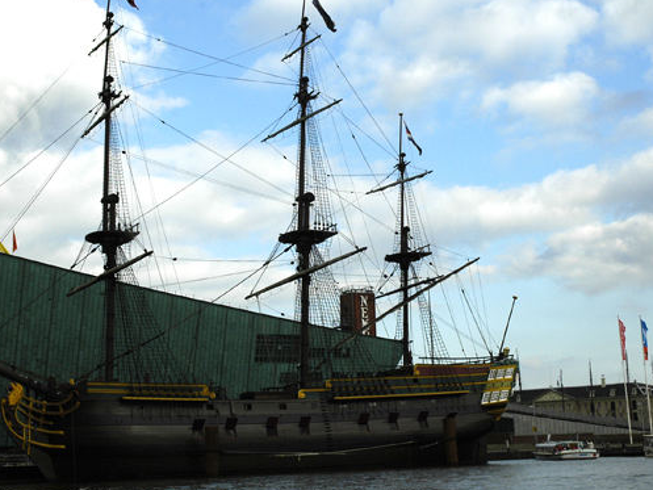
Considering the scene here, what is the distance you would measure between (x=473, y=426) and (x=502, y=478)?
12.7 metres

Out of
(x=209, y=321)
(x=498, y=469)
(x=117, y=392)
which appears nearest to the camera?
(x=117, y=392)

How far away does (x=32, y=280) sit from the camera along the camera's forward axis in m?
67.1

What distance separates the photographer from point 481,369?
6557 cm

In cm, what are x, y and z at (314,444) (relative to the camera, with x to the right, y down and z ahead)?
(-76, 1300, 5830)

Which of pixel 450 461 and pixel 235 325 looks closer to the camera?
pixel 450 461

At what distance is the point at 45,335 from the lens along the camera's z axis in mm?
67295

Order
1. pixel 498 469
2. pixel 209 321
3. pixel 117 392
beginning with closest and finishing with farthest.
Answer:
pixel 117 392 → pixel 498 469 → pixel 209 321

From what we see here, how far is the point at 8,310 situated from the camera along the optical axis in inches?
2603

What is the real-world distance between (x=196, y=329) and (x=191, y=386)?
1963 cm

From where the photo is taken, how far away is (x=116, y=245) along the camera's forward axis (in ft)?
195

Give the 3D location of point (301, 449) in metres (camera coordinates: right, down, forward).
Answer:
(-1.60, 13.21, 57.72)

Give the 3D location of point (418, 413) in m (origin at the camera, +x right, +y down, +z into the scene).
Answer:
(6.40, 11.69, 62.08)

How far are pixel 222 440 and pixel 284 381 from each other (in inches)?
904

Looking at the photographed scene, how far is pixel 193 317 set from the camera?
74067 millimetres

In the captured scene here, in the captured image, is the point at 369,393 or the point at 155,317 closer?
the point at 369,393

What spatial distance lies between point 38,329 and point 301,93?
1057 inches

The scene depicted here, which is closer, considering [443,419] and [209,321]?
[443,419]

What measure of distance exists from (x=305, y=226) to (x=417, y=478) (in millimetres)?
23355

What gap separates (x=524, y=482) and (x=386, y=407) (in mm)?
14283

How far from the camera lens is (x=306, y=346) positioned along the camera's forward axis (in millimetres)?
63368

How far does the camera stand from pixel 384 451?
6068 centimetres

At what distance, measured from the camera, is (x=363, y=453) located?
60.0 meters
